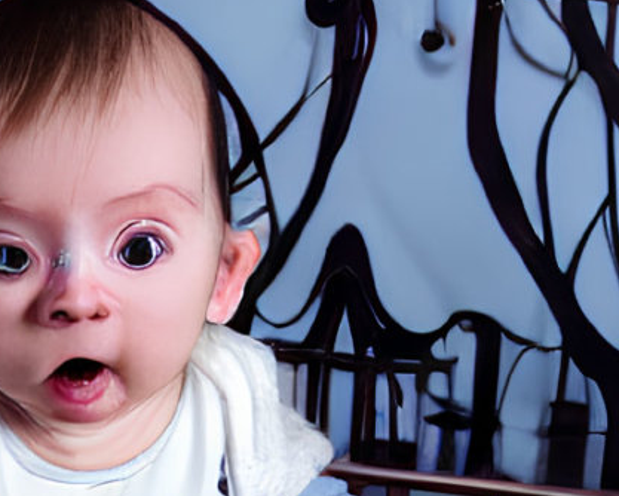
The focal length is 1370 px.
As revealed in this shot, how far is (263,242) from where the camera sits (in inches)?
29.7

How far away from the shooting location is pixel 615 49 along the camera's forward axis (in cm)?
73

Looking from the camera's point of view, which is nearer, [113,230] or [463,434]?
[113,230]

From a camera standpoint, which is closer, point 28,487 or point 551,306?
point 28,487

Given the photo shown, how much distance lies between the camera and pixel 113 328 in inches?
21.9

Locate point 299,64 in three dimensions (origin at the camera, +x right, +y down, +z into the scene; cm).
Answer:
(0, -9, 73)

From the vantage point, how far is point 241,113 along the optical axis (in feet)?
2.41

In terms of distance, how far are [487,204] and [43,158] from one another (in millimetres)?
287

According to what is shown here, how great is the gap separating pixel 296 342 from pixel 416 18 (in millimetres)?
188

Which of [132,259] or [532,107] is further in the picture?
[532,107]

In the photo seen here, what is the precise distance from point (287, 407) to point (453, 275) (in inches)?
4.7

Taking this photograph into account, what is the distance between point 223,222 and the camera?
60 centimetres

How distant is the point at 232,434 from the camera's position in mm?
641

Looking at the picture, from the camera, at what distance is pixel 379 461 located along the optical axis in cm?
79

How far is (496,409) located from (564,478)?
0.06m

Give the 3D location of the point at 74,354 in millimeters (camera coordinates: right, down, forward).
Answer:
(-94, 43, 557)

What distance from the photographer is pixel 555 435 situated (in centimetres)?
79

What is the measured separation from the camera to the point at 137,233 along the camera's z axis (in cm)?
56

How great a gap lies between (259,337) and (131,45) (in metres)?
0.24

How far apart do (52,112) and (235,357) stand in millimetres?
167

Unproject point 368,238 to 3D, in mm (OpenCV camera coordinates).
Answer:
(33, -5, 756)
